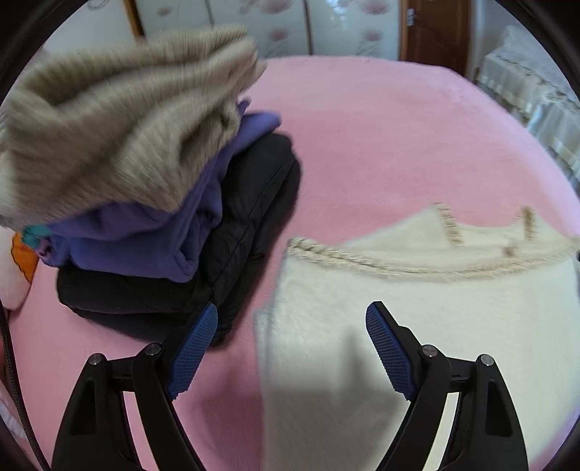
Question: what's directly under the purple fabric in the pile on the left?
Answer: A black, padded-looking folded item is under the purple fabric.

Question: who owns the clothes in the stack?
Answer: Can't tell from the photo who owns them.

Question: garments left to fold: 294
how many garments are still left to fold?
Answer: There are 294 garments left to fold.

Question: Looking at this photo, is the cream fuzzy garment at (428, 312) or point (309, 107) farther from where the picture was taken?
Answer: point (309, 107)

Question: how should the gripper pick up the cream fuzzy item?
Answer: Pinch a fold of the fabric gently but firmly and lift slowly, so it doesn't slip or snag.

